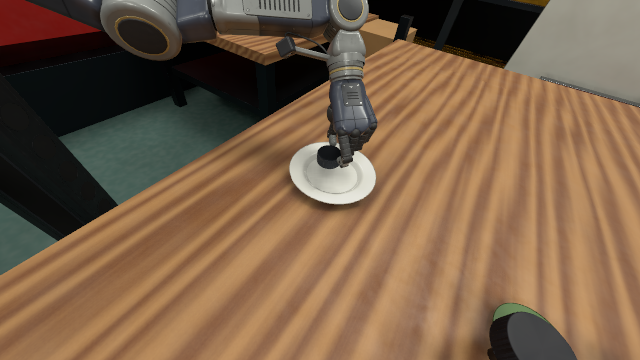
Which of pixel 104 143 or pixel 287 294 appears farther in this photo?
pixel 104 143

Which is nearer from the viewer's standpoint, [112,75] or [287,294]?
[287,294]

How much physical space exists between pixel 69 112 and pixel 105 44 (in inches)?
23.53

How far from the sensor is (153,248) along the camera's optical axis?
1.102ft

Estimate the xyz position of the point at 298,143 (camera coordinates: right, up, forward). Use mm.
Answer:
(-51, 87, 542)

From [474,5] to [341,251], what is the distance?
4367 millimetres

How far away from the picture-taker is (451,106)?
76.8 centimetres

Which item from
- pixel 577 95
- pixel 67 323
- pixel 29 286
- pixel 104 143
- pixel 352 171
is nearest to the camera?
pixel 67 323

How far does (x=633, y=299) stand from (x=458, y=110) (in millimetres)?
576

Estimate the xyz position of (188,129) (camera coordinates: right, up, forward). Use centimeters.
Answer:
(-111.0, 42.6, 191.2)

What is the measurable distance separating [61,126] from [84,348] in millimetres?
2246

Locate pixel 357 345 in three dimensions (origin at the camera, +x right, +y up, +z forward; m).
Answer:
(0.047, -0.206, 0.282)

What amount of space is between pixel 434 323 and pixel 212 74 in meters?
2.15

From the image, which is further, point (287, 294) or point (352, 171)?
point (352, 171)

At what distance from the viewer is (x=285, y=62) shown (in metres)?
2.20

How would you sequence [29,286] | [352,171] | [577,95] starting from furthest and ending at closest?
[577,95]
[352,171]
[29,286]

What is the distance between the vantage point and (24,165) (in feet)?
1.80

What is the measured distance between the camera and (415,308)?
0.32 metres

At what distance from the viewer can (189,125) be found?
6.398 feet

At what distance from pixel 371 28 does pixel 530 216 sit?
5.676 ft

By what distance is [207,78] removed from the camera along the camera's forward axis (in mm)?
1806

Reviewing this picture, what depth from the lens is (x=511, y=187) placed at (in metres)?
0.52

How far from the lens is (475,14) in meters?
3.23
